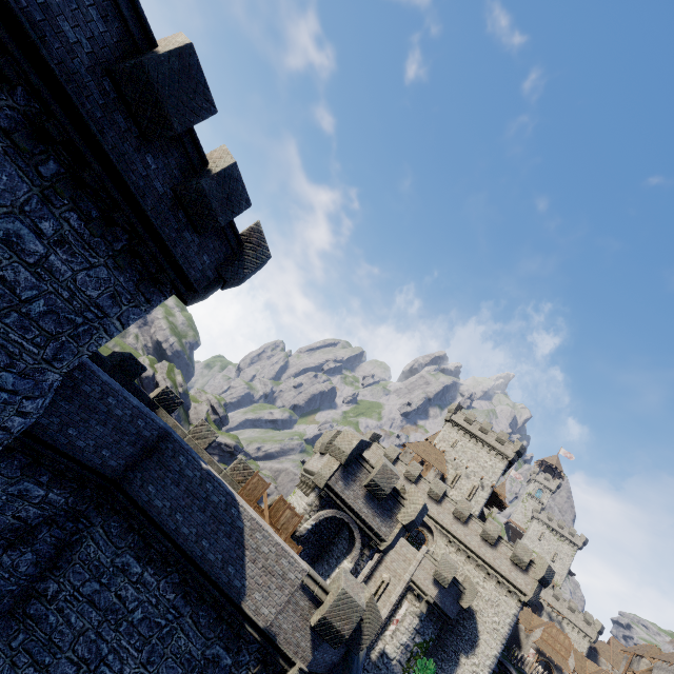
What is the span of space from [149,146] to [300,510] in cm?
1829

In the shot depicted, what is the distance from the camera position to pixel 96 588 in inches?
499

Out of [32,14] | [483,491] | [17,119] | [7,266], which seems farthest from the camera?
[483,491]

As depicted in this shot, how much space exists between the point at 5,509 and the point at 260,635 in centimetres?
1032

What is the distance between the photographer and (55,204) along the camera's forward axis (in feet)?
24.5

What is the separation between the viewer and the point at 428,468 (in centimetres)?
4762

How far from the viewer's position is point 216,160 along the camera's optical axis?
9.22m

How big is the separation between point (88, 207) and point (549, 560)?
348 feet

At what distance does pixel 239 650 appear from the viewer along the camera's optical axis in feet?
43.5

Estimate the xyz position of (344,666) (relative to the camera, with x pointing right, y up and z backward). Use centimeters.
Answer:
(37, -1534, -1570)

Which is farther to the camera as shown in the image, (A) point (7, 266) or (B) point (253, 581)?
(B) point (253, 581)

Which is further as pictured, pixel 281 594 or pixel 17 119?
pixel 281 594

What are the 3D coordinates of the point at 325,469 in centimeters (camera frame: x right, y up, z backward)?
(-65, -774, -1973)

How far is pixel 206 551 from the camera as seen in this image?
13.5m

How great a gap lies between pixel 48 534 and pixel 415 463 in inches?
1287

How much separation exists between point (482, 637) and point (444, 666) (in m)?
4.01

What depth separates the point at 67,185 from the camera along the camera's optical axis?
24.2 feet

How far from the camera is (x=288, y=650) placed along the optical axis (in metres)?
13.3

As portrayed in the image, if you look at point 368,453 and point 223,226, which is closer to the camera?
point 223,226

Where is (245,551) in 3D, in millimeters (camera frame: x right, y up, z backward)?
(-3732, -8779, -13805)

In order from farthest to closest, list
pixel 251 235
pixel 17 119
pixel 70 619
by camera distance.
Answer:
pixel 70 619
pixel 251 235
pixel 17 119

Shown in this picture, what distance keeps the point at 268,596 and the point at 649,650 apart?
82945 millimetres

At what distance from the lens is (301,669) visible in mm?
13016
